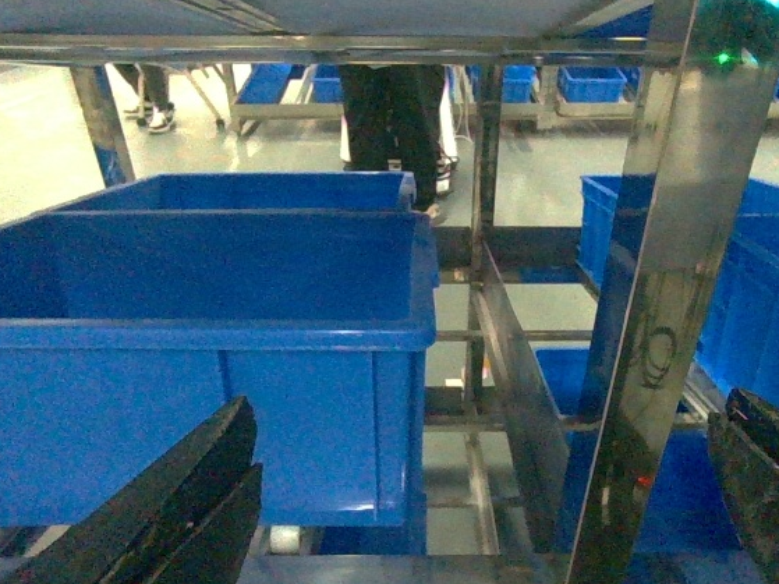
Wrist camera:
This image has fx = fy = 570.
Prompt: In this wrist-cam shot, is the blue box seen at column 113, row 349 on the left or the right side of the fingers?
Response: left

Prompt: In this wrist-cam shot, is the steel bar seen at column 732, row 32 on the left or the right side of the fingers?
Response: right

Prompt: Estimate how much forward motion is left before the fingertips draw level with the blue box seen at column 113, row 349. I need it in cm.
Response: 20.5

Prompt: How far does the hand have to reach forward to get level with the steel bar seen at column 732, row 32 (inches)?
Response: 5.3

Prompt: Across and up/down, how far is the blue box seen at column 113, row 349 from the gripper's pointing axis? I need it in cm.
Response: left: 21.2 / down: 14.8

